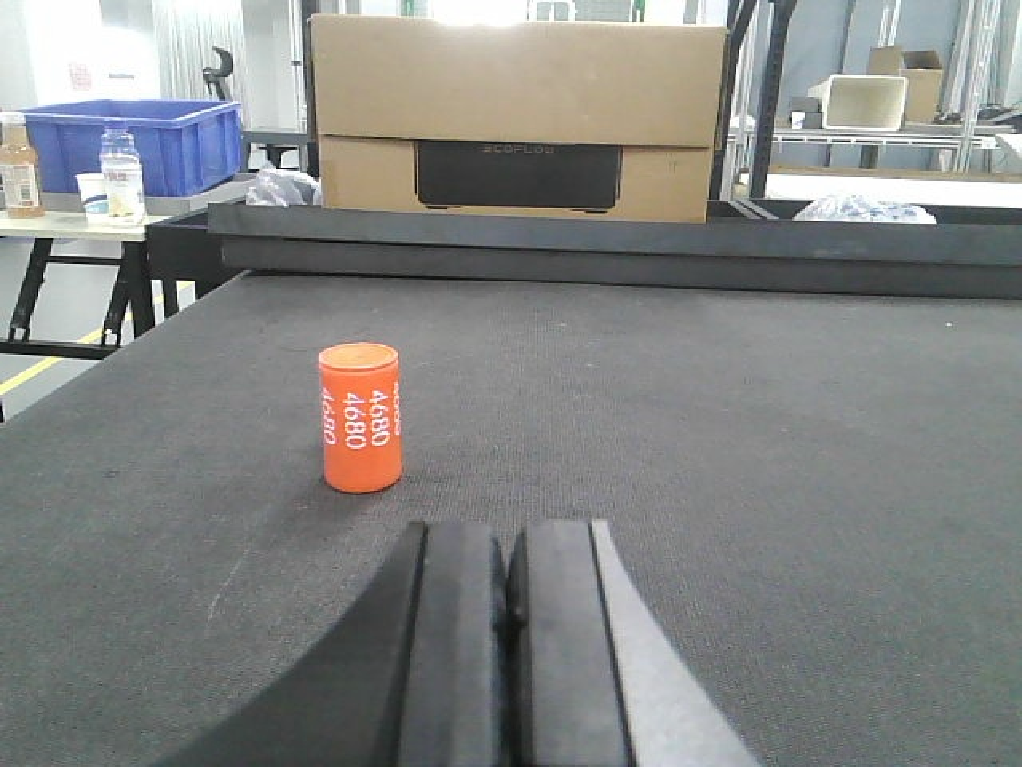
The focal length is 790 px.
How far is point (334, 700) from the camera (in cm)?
7.4
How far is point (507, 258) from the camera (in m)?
0.92
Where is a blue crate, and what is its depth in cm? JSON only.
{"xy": [136, 135], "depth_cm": 145.3}
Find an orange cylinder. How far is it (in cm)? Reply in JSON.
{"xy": [360, 416], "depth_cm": 43.8}
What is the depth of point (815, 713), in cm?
31.2
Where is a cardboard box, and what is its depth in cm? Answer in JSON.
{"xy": [514, 117], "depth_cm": 89.5}
